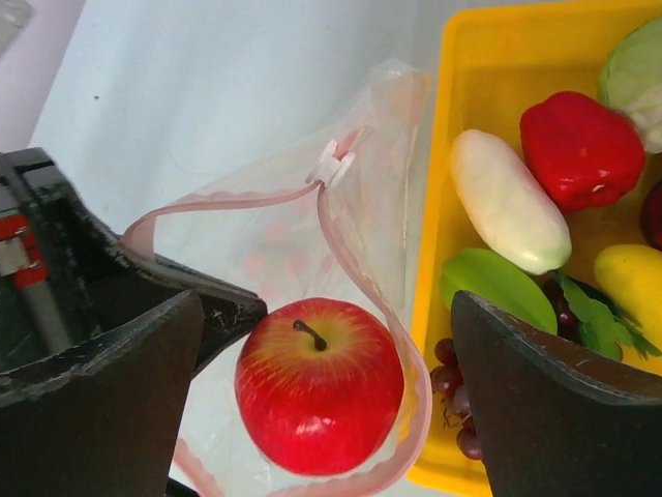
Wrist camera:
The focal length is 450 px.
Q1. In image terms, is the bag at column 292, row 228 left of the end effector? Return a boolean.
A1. true

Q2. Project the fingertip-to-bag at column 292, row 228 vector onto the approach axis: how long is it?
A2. Around 0.217 m to go.

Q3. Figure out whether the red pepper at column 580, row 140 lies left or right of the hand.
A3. Right.

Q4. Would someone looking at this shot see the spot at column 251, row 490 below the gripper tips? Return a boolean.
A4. True.

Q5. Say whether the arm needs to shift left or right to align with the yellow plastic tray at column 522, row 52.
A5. The answer is right.

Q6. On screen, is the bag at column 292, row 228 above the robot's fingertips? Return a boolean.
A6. True.

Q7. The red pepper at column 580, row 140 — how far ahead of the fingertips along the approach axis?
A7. Around 0.181 m to go.

